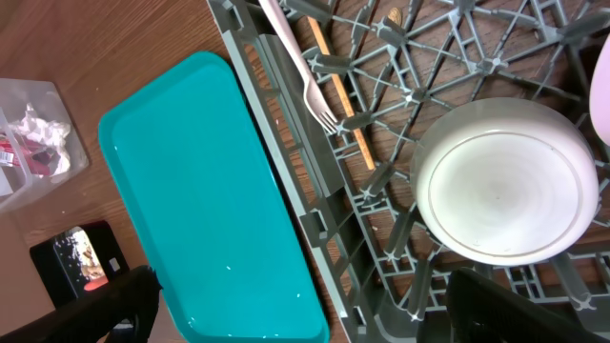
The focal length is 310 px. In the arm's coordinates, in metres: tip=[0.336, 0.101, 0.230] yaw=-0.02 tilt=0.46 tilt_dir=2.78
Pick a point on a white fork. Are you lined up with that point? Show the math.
White fork: pixel (296, 62)
Going straight down, the gripper lands at: (406, 147)
Gap right in the image ≈ -0.104 m
Gap up in the image ≈ 0.078 m
Image right, in the arm's axes = (cos(yaw), sin(yaw)) = (cos(-0.02), sin(-0.02)) = (1.000, -0.020)
Image up, in the arm's axes = (-sin(yaw), cos(yaw)) = (0.020, 1.000)
Move = gap right · image right + gap up · image up = -0.104 · (1.000, -0.020) + 0.078 · (0.020, 1.000) = (-0.102, 0.080) m
New position = tip + move = (0.336, 0.101) + (-0.102, 0.080) = (0.234, 0.181) m
Distance to move = √((-0.102)² + 0.080²) = 0.130 m
Lined up (within 0.02 m)? 0.130 ≥ 0.02, so no
